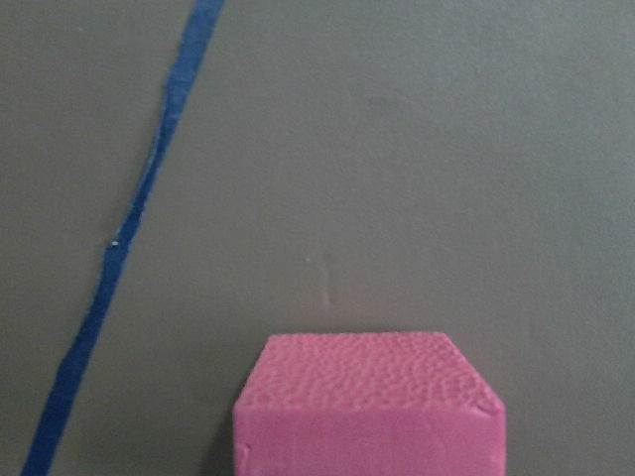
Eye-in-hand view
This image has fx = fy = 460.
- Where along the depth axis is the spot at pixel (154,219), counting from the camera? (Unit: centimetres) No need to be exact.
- Its depth is about 17 cm.
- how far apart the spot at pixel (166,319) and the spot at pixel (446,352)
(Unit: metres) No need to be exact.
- 0.10 m or so.
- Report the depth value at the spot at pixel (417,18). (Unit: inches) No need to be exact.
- Roughly 6 in.
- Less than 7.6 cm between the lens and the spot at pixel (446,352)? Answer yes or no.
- no
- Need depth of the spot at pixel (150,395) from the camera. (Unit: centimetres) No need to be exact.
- 17 cm from the camera.
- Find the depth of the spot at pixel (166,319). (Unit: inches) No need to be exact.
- It's roughly 7 in from the lens.
